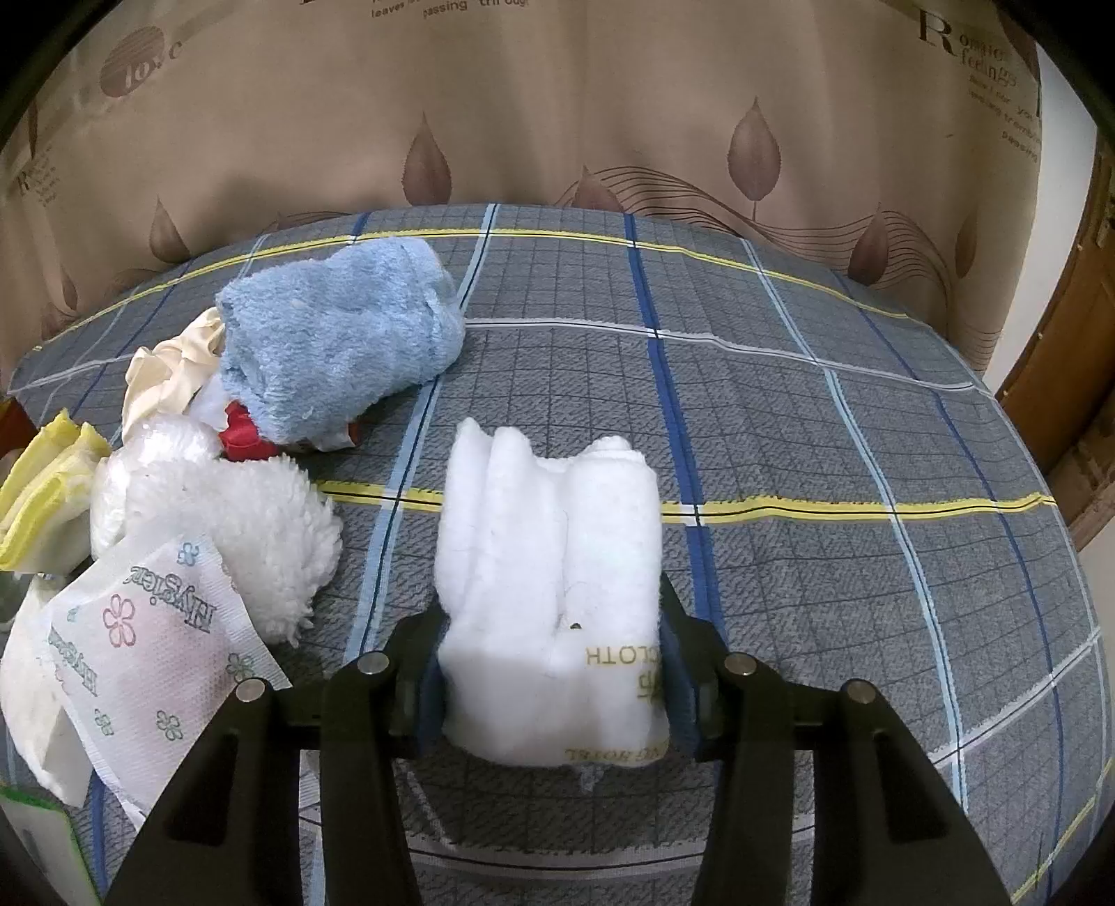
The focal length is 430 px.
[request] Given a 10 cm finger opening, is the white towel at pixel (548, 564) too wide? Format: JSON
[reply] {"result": false}
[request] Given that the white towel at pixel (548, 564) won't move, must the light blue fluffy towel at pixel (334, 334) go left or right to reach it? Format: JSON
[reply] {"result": "right"}
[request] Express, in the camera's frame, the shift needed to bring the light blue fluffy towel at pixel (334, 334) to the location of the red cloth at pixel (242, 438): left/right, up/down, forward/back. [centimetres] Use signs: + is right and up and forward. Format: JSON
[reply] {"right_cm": -3.4, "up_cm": -3.4, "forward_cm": -0.6}
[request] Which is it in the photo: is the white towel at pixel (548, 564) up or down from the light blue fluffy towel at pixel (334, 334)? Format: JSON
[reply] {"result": "down"}
